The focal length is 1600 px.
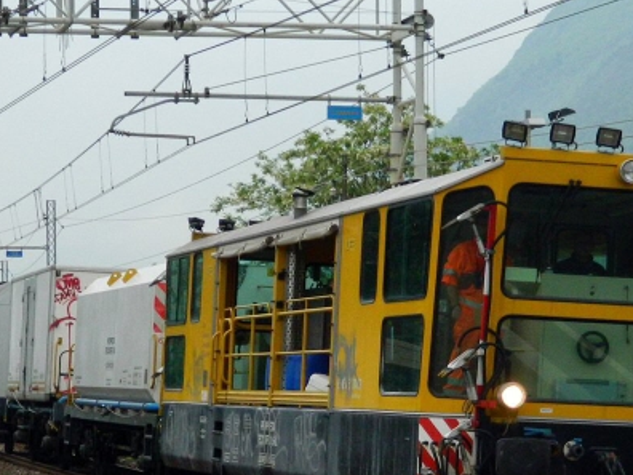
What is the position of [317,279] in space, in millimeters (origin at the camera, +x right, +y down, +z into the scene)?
(8, 383, 14780)

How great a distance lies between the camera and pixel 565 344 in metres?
11.9

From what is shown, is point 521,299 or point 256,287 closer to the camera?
point 521,299

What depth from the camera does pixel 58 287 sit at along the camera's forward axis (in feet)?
96.5

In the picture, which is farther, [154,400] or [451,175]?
[154,400]

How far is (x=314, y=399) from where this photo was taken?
1425 cm

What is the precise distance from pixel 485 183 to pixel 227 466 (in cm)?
611

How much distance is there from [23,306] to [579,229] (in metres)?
21.7

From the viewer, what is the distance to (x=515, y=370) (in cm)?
1174

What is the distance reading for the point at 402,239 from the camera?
1262cm

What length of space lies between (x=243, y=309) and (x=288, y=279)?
3.97 feet

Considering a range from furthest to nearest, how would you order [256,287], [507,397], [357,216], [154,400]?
[154,400]
[256,287]
[357,216]
[507,397]

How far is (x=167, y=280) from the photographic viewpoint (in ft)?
64.3

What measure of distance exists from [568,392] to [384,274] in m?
1.90

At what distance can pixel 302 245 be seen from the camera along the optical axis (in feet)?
49.5

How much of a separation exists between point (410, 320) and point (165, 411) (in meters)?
7.66

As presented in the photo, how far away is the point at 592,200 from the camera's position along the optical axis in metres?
12.0

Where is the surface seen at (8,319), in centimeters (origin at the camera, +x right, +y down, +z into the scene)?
(-640, 170, 3368)

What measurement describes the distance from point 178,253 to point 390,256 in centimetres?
657

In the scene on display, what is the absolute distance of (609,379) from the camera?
39.1 ft

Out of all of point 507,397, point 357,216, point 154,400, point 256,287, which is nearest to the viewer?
point 507,397

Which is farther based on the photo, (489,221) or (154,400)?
(154,400)

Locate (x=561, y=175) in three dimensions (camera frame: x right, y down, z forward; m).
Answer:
(1.83, -0.47, 11.91)
